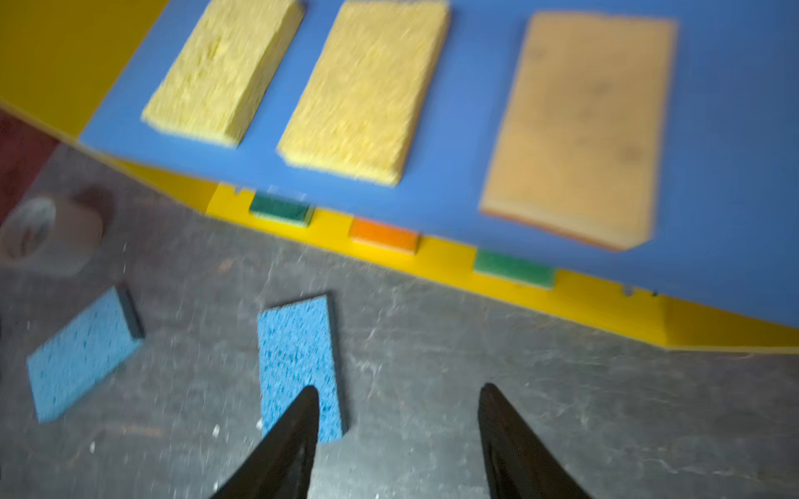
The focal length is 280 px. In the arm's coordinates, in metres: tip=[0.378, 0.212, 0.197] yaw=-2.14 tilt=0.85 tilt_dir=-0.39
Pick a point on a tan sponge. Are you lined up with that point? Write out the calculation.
Tan sponge: pixel (579, 129)
Going straight down, the gripper lands at: (430, 373)
Offset right in the picture ~ 0.088 m
Offset up in the picture ~ 0.107 m
Picture right, in the arm's axes = (cos(yaw), sin(yaw)) = (cos(-2.14), sin(-2.14)) = (-0.539, -0.842)
Picture up, in the arm's axes = (-sin(yaw), cos(yaw)) = (0.842, -0.539)
Move = offset right * picture right + offset up * picture up = 0.088 * (-0.539, -0.842) + 0.107 * (0.842, -0.539) = (0.043, -0.132) m
Target = tip + move = (0.378, 0.212) + (0.043, -0.132) = (0.421, 0.080) m
Distance to move = sqrt(0.043**2 + (-0.132)**2) = 0.139 m
Lined up (within 0.02 m)? 0.139 >= 0.02, so no
